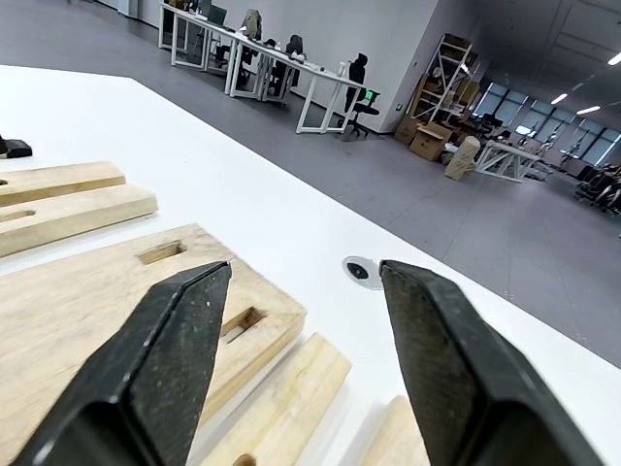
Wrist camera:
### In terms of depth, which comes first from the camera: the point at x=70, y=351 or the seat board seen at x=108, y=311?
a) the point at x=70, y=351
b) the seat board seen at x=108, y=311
a

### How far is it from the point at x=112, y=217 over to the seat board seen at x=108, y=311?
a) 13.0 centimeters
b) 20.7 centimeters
a

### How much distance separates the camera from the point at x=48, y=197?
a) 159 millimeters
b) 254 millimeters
b

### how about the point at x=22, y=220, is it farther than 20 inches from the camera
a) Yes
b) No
b

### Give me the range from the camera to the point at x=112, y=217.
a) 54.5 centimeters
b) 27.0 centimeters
b

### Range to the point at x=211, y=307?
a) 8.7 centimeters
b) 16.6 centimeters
a

